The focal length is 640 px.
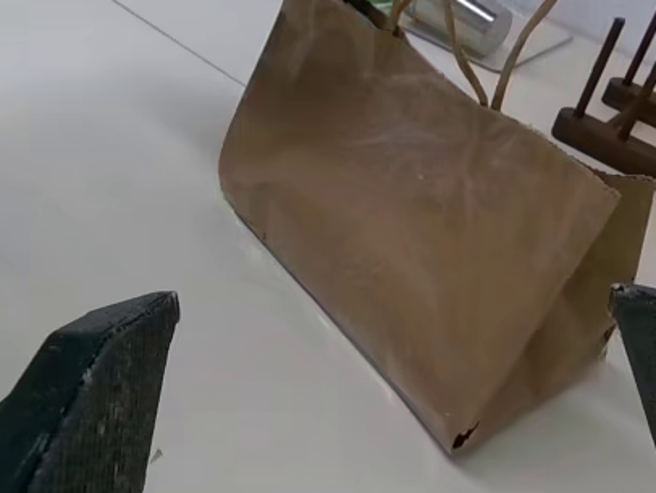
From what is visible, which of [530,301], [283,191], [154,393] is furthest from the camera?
[283,191]

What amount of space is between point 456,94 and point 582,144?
0.267 meters

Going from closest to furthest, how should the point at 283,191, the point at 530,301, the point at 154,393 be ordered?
1. the point at 154,393
2. the point at 530,301
3. the point at 283,191

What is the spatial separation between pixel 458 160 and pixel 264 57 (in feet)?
0.426

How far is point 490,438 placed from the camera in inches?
10.63

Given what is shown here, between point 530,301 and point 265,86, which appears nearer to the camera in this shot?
point 530,301

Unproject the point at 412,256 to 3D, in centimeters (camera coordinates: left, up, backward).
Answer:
(-3.6, -0.4, -26.8)

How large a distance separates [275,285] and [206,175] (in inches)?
3.80

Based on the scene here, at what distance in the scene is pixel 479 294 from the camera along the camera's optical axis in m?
0.243

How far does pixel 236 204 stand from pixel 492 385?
17.7cm

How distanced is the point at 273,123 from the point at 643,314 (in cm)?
25.6

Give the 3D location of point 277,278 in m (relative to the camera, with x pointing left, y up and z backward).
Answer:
(0.026, -0.017, -0.327)

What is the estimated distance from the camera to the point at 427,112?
0.265m

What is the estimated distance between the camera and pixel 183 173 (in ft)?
1.243

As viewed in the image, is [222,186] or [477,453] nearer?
[477,453]

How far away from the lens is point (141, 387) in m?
0.087

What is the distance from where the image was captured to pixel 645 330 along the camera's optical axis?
0.093 meters

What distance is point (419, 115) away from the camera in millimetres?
267

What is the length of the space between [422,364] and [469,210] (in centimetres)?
6.6

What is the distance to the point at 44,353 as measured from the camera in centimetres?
7.5

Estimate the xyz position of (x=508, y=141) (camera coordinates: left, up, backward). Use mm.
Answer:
(-67, 39, -235)

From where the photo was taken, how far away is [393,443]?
262mm

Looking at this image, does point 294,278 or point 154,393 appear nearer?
point 154,393
